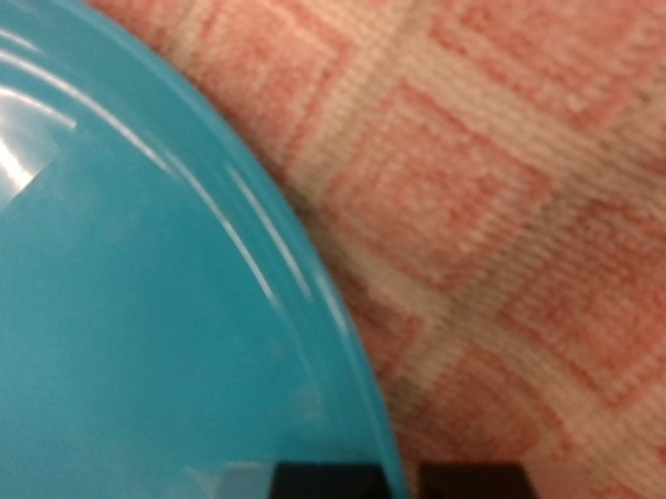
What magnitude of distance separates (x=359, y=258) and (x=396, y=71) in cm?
2.1

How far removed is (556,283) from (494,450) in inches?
0.89

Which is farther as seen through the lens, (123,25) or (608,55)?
(123,25)

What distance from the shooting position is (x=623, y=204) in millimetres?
61

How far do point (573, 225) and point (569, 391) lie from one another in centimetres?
1.8

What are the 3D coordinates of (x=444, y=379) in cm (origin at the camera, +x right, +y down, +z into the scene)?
(1.2, 1.5, 7.5)

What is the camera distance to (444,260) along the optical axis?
6.9 cm

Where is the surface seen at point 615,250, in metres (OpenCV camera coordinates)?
(0.027, 0.000, 0.063)

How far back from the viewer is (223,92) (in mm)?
75

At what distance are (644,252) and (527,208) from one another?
0.038ft

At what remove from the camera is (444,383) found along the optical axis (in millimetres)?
75

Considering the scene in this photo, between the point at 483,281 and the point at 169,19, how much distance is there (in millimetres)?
47

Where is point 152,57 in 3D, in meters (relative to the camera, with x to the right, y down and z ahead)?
(-0.023, -0.023, 0.077)

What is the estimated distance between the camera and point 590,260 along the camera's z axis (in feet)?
0.211

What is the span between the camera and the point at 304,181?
0.238 feet

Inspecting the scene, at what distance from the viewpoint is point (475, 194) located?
6.5 cm

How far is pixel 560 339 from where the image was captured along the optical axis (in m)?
0.068

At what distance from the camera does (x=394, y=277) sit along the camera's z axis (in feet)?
0.237
